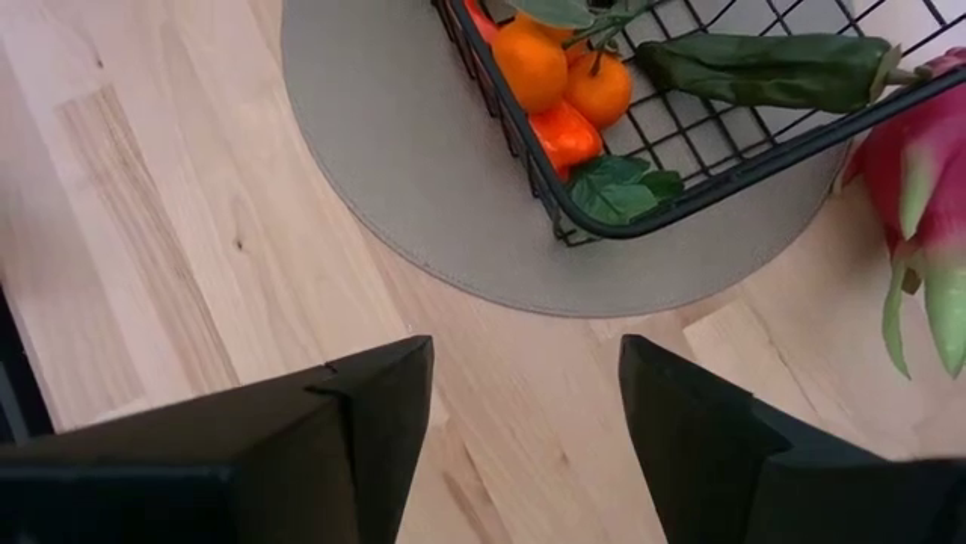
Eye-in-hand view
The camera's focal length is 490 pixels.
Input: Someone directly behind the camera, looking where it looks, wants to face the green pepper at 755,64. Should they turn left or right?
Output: right
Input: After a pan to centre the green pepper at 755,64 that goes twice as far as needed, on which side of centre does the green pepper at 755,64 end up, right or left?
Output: left
